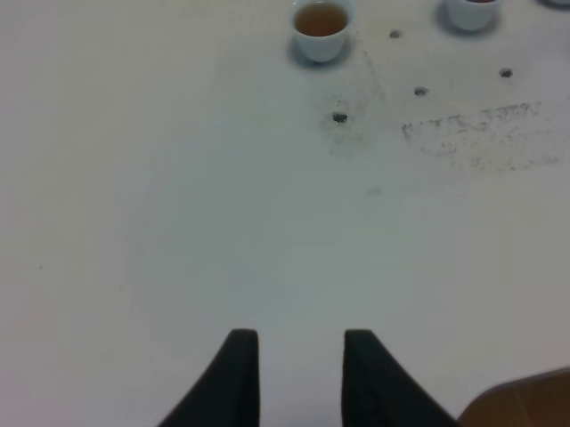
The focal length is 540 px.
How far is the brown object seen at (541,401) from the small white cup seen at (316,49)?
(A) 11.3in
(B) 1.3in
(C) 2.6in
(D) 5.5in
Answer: A
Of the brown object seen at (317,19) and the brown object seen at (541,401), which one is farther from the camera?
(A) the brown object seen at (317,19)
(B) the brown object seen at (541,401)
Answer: A
